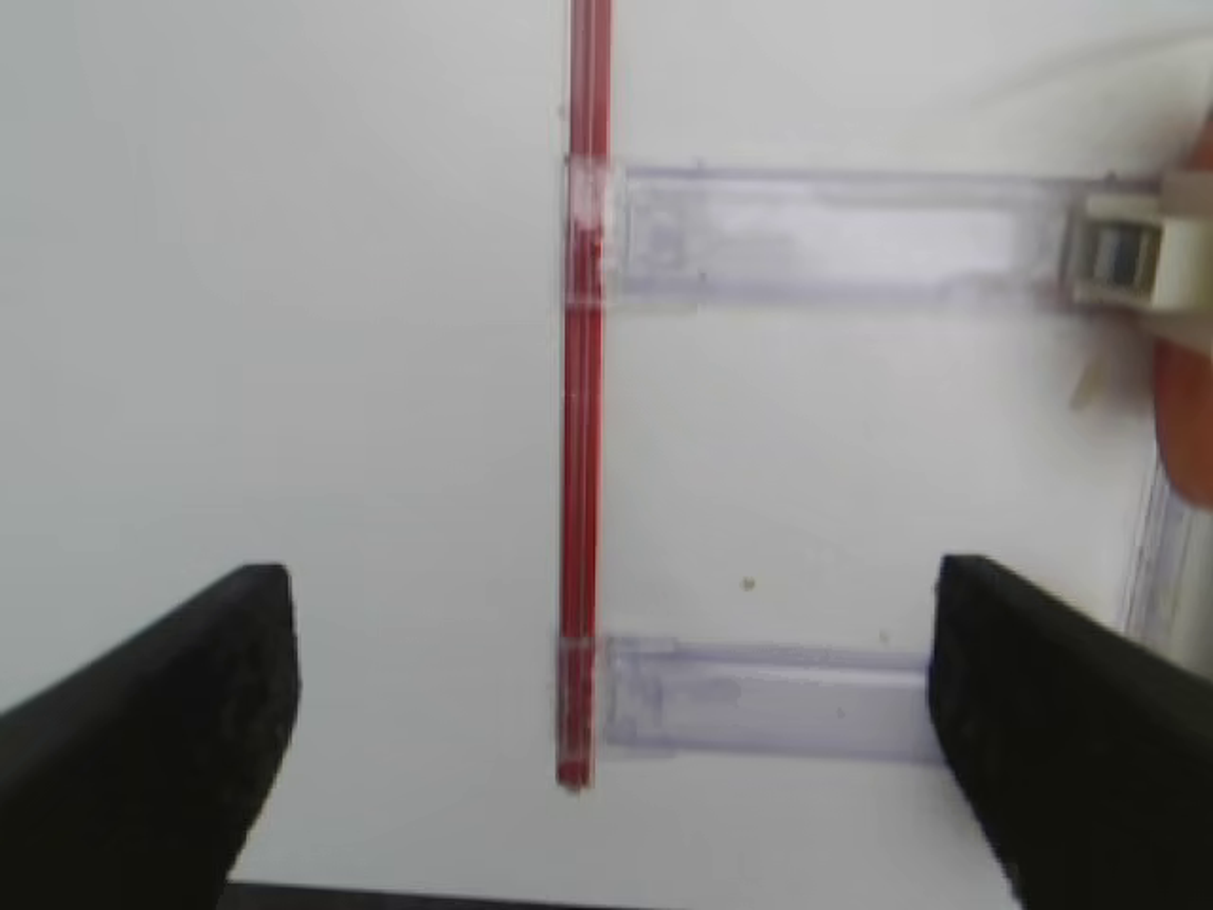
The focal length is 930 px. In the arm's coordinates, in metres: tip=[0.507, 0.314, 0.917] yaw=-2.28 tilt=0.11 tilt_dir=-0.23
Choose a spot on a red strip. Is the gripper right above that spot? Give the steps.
Red strip: pixel (582, 624)
Where the gripper would land: (634, 370)
Offset right in the image ~ -0.016 m
Offset up in the image ~ -0.081 m
Image right, in the arm's axes = (cos(yaw), sin(yaw)) = (cos(-2.28), sin(-2.28)) = (-0.651, -0.759)
Image up, in the arm's axes = (-sin(yaw), cos(yaw)) = (0.759, -0.651)
Move = offset right * image right + offset up * image up = -0.016 * (-0.651, -0.759) + (-0.081) * (0.759, -0.651) = (-0.051, 0.065) m
Target = tip + move = (0.507, 0.314) + (-0.051, 0.065) = (0.456, 0.379) m
Length of the move = sqrt((-0.051)**2 + 0.065**2) = 0.083 m
Lined up (within 0.02 m)? 0.083 >= 0.02, so no
